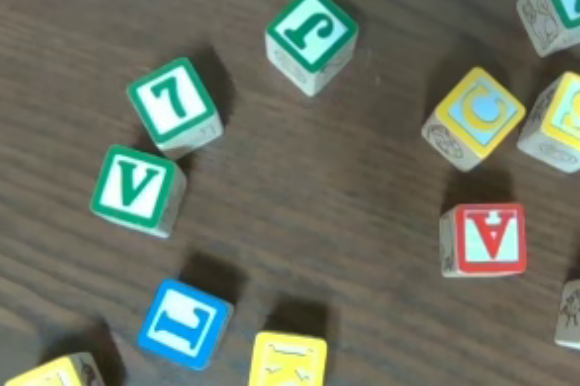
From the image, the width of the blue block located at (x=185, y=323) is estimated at 0.031 m.
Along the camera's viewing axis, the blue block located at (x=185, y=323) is 0.267 m out.
